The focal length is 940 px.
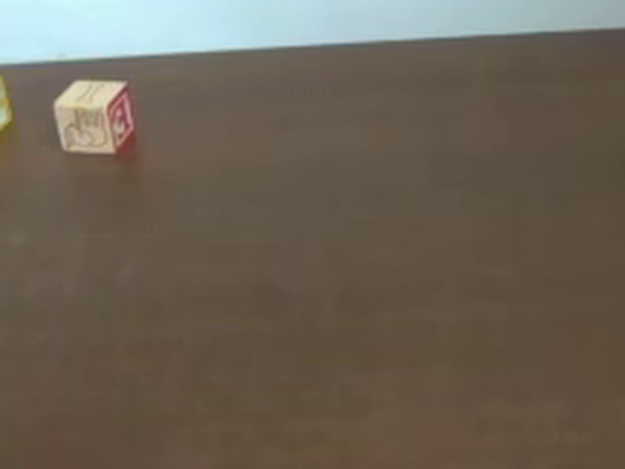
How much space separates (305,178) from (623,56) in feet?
0.786

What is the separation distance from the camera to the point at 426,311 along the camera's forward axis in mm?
388

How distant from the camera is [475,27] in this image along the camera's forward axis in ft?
2.032

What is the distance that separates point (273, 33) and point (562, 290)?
1.005 feet

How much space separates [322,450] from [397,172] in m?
0.189

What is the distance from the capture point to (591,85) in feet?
1.810

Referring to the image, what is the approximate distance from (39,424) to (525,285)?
19.9 centimetres

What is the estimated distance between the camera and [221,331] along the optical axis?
38.6 centimetres

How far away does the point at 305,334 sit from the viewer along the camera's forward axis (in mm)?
381

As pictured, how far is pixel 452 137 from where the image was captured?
19.95 inches

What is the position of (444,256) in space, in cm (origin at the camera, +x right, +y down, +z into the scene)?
(5.9, 0.9, 41.8)

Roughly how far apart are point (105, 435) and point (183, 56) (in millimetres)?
337

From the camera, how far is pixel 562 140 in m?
0.497

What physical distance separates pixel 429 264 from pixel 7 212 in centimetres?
21.2

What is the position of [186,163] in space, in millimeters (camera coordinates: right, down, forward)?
(-66, -38, 500)

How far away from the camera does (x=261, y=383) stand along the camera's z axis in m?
0.358

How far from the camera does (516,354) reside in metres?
0.363

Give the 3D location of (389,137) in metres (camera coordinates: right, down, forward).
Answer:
(0.043, -0.054, 0.511)
